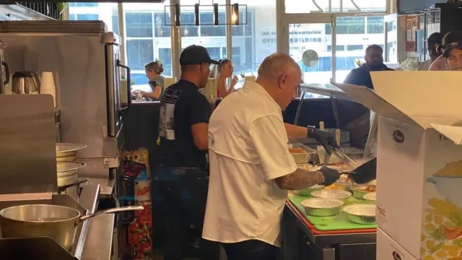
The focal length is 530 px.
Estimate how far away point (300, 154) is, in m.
3.447
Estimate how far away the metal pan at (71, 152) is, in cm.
262.3
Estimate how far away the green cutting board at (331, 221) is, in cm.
220.3
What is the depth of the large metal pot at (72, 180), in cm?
227.1
